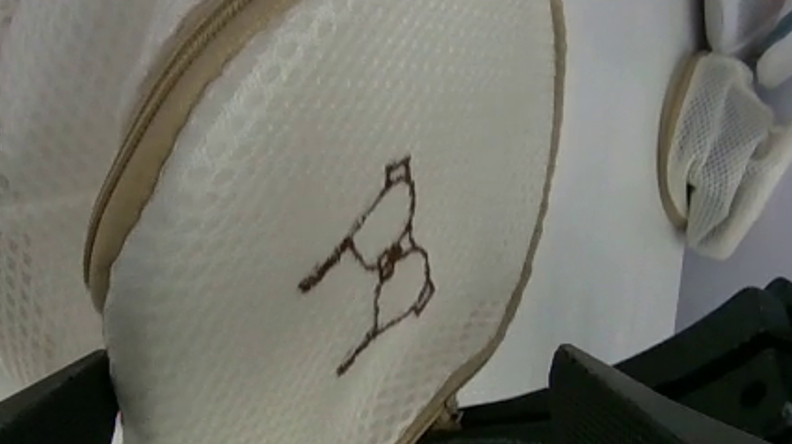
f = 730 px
Sweeping your eyes across from the left edge, would the laundry bag @ (240, 130) be seen before or after the midpoint?

Before.

Would the NumPy slice img[:, :img.shape[1] // 2] include the part of the laundry bag @ (240, 130)?

Yes.

